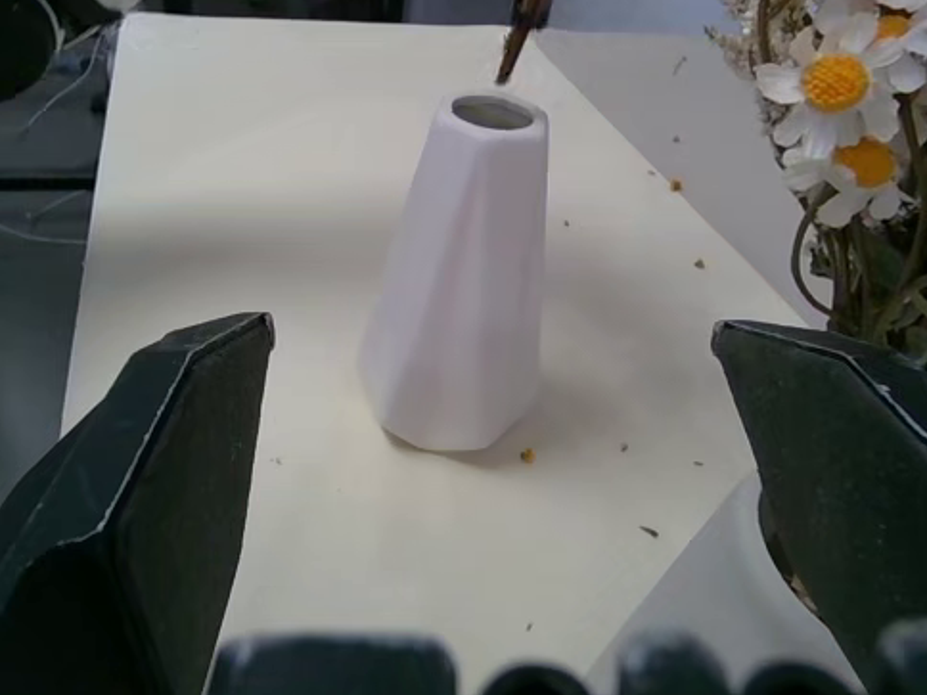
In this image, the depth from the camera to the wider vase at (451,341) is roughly 29 centimetres.
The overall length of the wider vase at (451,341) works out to 15 centimetres.
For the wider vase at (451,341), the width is 6 centimetres.
